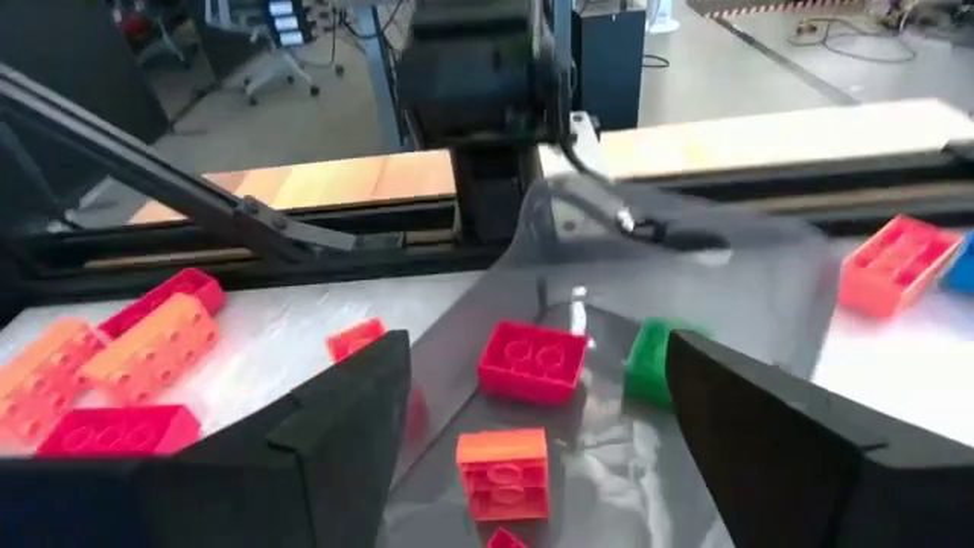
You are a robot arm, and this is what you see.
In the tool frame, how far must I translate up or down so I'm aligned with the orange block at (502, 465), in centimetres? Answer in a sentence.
The up/down move of the end effector in its own frame that lines it up with the orange block at (502, 465) is 7 centimeters down.

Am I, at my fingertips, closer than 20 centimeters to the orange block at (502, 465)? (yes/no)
Yes.

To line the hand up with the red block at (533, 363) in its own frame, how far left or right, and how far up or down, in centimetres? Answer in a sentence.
In the gripper's frame, pointing the fingers straight at the red block at (533, 363) calls for a shift of 1 centimeter to the right and 7 centimeters down.

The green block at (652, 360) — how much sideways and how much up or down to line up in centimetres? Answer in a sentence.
To aim the arm at the green block at (652, 360), jog it 7 centimeters to the right and 7 centimeters down.

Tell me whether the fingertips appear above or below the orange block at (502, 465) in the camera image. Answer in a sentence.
The fingertips appear above the orange block at (502, 465) in the camera image.

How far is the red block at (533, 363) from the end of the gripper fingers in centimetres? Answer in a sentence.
The separation between the fingertips and the red block at (533, 363) measures 13 centimeters.

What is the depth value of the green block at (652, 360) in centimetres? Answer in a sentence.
The scene depth at the green block at (652, 360) is 24 centimeters.

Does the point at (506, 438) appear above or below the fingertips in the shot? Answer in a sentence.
The point at (506, 438) appears below the fingertips in the shot.

